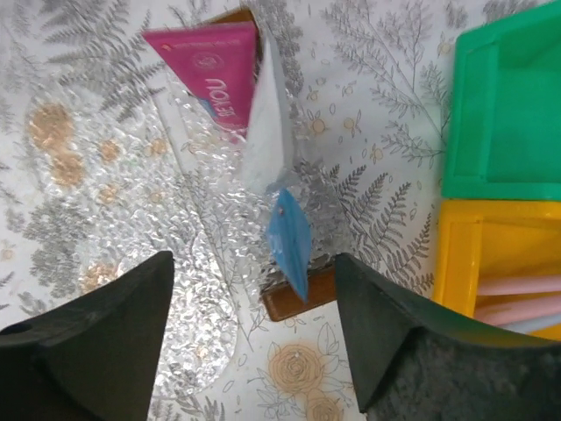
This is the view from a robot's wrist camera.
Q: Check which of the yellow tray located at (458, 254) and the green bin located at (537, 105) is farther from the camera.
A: green bin
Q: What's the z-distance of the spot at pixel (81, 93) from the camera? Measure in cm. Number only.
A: 31.3
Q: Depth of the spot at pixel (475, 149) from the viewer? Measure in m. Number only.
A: 0.265
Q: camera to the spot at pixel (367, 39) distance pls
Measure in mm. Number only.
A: 311
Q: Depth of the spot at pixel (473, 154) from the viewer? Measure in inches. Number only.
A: 10.5
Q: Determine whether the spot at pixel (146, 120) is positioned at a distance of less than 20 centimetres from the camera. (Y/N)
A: N
